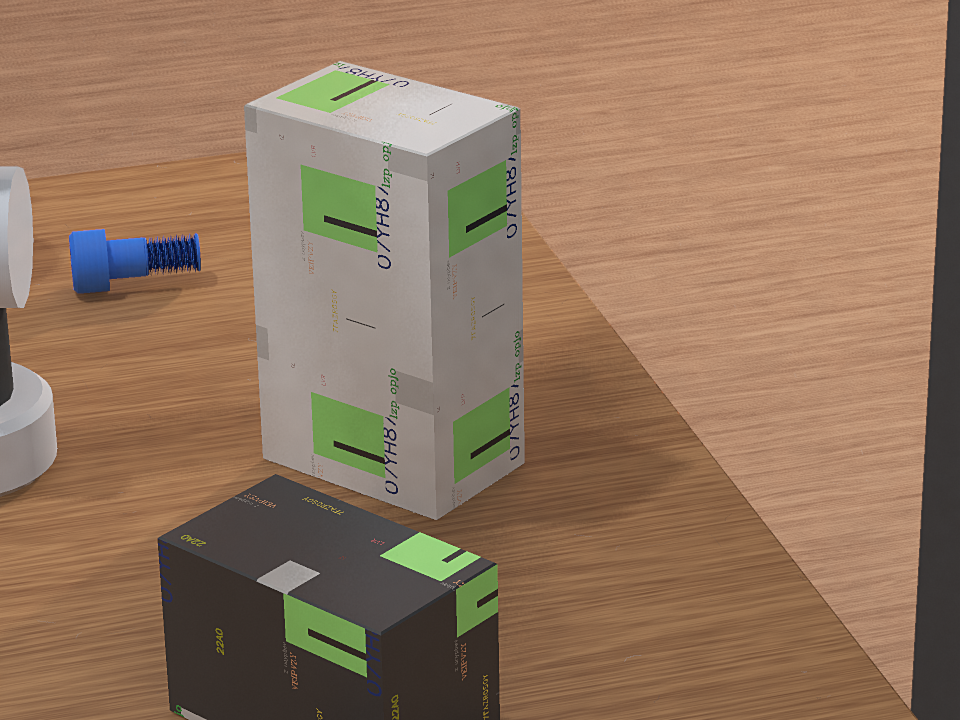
The 3D distance between the bolt at (126, 258) and the box at (388, 285) comes to 0.28 m.
The 3D distance between the spot at pixel (290, 625) and the spot at pixel (212, 629) comes to 0.04 m.
From the look of it, the box at (388, 285) is 1.28 m from the camera.
Going straight from the spot at pixel (691, 329) to the spot at pixel (243, 580) covers 1.80 m.
The bolt at (126, 258) has a depth from the camera of 1.52 m.
Of the spot at pixel (243, 580) and the spot at pixel (691, 329), the one nearer the lens is the spot at pixel (243, 580).
Checking the spot at pixel (936, 671) against the spot at pixel (212, 629), the farther from the camera turns out to be the spot at pixel (936, 671).
The camera is separated from the spot at pixel (397, 693) by 1.11 m.
